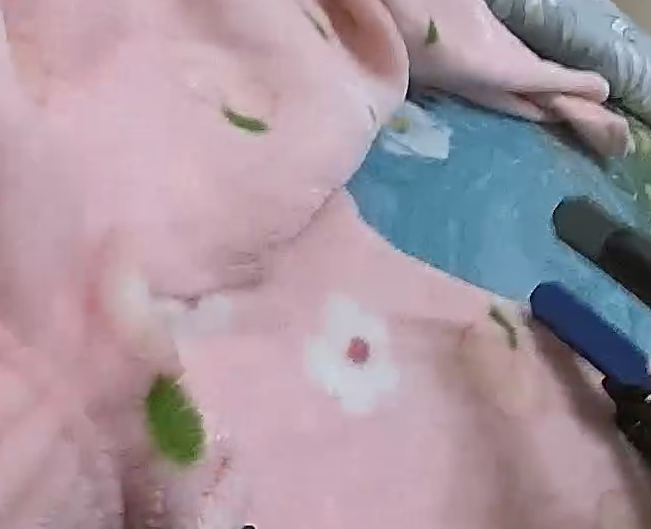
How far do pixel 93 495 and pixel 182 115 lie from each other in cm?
14.1

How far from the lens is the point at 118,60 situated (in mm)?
210

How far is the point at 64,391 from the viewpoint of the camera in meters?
0.094

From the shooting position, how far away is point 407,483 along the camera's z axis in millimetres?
166

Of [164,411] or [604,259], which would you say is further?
[604,259]

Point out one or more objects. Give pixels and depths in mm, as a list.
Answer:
- pink garment [20, 235]: 101 mm

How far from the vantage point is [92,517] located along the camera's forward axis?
0.090 m

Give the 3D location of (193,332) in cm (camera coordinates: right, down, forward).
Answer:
(-3.5, 1.8, 16.1)

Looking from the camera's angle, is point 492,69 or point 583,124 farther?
point 583,124

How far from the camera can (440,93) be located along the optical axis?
16.12 inches

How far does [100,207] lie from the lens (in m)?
0.159

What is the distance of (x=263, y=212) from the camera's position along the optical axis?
0.610ft

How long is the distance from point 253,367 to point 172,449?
0.210 feet

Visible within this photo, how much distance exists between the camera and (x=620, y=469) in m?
0.220

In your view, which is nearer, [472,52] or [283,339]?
[283,339]

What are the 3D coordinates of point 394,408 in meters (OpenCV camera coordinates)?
(0.021, 0.042, 0.181)

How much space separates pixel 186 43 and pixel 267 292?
0.126 metres

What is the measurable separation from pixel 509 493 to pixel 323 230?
4.13 inches
